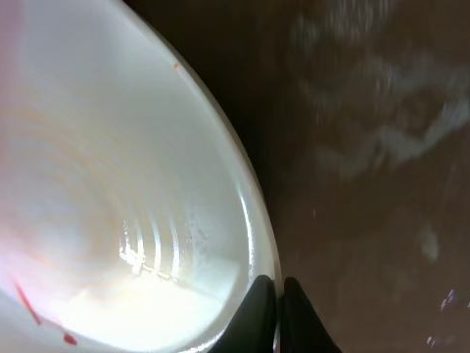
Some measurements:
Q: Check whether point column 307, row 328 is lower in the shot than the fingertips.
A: Yes.
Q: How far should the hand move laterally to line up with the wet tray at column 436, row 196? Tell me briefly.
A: Something like 4.5 cm to the right.
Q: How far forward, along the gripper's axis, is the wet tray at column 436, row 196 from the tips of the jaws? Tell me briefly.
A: 0.6 cm.
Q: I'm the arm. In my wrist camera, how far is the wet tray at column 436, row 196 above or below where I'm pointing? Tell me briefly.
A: Jog 2.9 cm up.
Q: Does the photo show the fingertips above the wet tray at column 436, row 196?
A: No.
